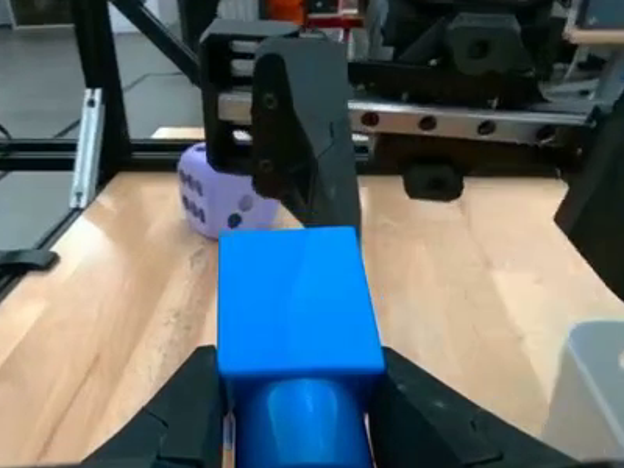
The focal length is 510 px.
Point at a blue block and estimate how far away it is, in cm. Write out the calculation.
Position in the image: (300, 345)
Edge pixels: (224, 381), (382, 374)
Apparent size = √((382 − 224)² + (381 − 374)²) = 158 px
Real size ≈ 2.8 cm
Distance = focal length × real size ÷ apparent size = 510 × 2.8 ÷ 158 = 9.0 cm
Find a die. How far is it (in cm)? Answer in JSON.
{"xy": [223, 205], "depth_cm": 47.8}
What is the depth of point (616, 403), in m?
0.276
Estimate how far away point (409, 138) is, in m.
0.185
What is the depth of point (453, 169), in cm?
18.7
